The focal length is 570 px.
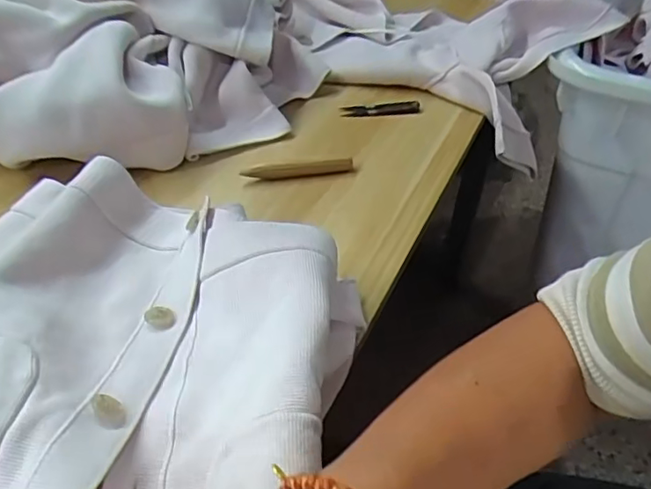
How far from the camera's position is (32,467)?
0.29m

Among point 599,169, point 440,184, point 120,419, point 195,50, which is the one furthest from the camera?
point 599,169

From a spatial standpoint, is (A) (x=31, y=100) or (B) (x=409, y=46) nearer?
(A) (x=31, y=100)

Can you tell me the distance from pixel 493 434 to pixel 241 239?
0.803ft

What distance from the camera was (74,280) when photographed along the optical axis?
1.427 ft

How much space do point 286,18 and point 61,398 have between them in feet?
2.22

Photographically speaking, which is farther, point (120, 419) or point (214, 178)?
point (214, 178)

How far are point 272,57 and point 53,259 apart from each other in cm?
42.4

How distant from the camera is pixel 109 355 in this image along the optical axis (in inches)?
15.21

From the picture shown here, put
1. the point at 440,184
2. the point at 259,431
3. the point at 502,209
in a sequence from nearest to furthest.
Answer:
the point at 259,431 < the point at 440,184 < the point at 502,209

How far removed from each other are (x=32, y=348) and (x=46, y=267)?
0.09m

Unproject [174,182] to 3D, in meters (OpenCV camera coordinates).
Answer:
(-0.160, -0.066, 0.606)

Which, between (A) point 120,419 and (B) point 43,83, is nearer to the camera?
(A) point 120,419

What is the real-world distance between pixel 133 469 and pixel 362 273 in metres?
0.26

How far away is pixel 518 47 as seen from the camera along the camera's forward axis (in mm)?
799

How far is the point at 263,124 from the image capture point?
683 mm

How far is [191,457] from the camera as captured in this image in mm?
324

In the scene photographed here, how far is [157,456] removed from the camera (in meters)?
0.33

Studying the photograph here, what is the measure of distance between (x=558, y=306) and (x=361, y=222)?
270mm

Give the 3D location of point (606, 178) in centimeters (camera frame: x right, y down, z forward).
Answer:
(39.0, -9.1, 79.5)

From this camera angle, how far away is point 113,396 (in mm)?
355

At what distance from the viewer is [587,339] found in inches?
11.28

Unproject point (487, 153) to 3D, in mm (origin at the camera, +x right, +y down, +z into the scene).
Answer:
(428, -240, 1511)
